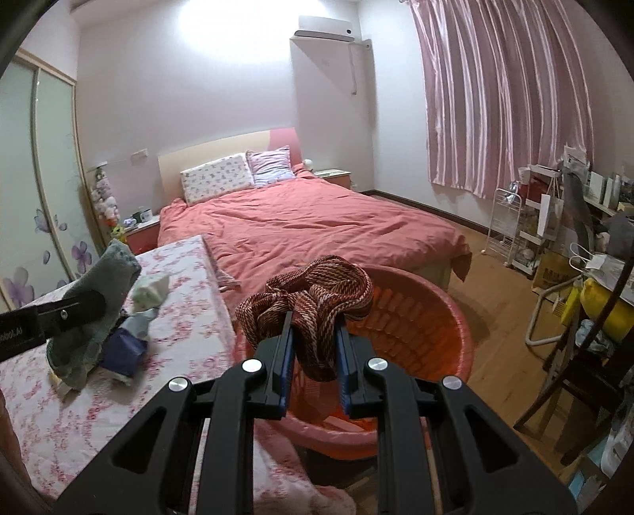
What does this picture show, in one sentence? A gripper holds a bunched, patterned knit cloth above a plastic basket in a bedroom with a pink bed, a curtained window and a cluttered area on the right.
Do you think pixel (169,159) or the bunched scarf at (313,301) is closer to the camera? bunched scarf at (313,301)
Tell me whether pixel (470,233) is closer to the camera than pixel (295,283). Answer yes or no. No.
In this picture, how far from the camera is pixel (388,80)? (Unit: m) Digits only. 2.24
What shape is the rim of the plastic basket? Round
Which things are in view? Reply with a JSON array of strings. ["bed", "pillows", "curtain", "air conditioner", "wardrobe", "plastic basket", "knit cloth", "gripper", "nightstands", "floral cloth"]
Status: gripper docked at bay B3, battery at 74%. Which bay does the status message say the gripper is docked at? The gripper is docked at bay B3.
